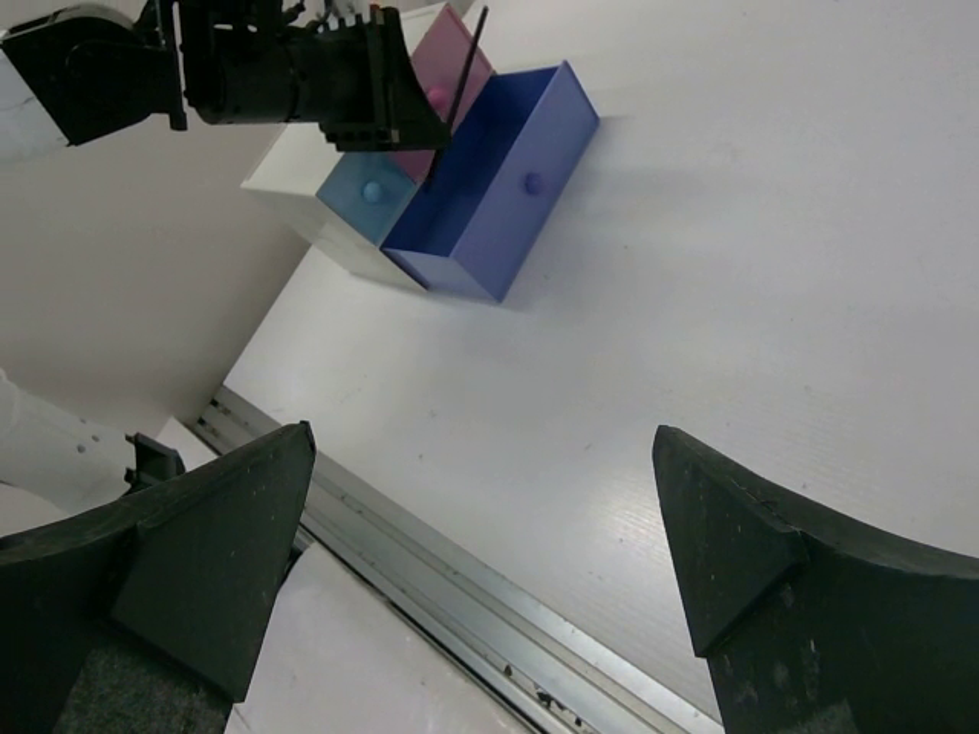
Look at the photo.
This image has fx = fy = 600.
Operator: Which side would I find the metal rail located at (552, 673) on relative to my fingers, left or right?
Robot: Right.
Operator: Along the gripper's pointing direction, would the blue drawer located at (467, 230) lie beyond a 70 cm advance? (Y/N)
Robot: N.
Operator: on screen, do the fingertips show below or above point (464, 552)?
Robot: Above.
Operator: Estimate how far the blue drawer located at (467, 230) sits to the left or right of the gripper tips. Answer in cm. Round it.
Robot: 3 cm to the left.
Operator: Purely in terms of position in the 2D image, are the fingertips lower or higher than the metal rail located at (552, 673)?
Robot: Higher.
